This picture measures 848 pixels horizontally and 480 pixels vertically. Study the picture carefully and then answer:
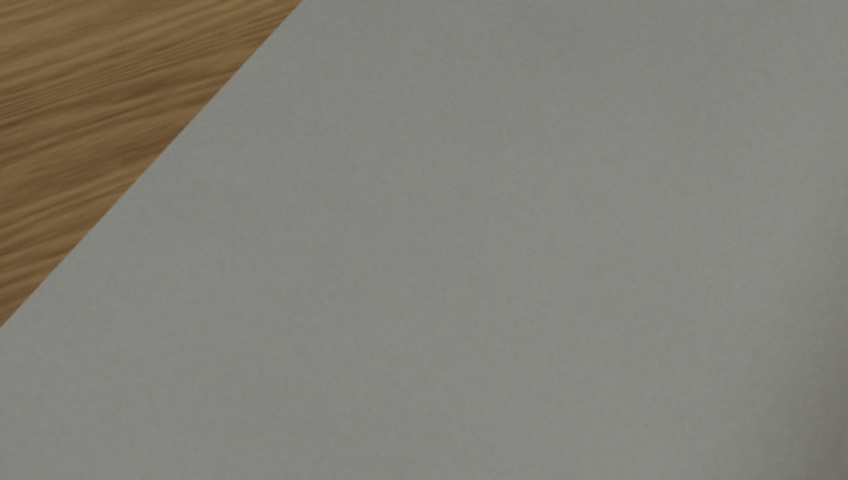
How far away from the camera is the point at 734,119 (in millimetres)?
189

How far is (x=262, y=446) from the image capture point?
0.515 feet

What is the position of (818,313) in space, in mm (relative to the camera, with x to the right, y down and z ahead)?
(40, 7, 179)

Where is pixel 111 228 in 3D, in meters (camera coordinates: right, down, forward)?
(-0.029, -0.001, 0.164)

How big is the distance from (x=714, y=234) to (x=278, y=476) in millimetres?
54

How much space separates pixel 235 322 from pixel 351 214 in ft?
0.06

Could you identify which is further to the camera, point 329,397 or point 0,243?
point 0,243

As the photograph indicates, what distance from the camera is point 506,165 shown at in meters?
0.18

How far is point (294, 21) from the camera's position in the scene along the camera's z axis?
0.18 m

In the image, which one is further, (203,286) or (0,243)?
(0,243)

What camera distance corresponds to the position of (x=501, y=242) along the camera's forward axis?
0.571 feet

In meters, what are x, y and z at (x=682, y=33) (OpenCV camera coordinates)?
(0.028, -0.023, 0.194)

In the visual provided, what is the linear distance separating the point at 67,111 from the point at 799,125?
65.6 cm

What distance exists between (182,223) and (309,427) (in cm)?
2.4

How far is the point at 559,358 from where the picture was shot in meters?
0.17

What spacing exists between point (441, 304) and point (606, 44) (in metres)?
0.04

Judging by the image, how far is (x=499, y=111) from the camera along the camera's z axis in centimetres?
18.2

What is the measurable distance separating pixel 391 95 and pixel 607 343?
34 millimetres

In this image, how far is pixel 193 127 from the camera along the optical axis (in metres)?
0.17

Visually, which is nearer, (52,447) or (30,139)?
(52,447)

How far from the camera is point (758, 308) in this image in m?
0.18
